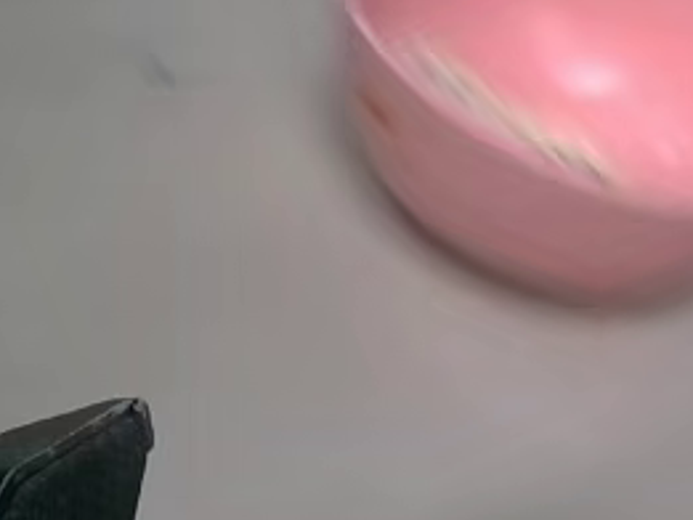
**Question:** Find which of the spot at pixel (x=362, y=27) and the spot at pixel (x=418, y=38) lies farther from the camera.
**Answer:** The spot at pixel (x=418, y=38) is further away.

**Question:** Need depth of the spot at pixel (x=365, y=187) from the camera.
**Answer:** It's about 26.5 centimeters away.

**Question:** If you measured straight from the spot at pixel (x=418, y=38) to the spot at pixel (x=365, y=187) with a ruler, what would you get?
**Answer:** About 5.4 centimeters apart.

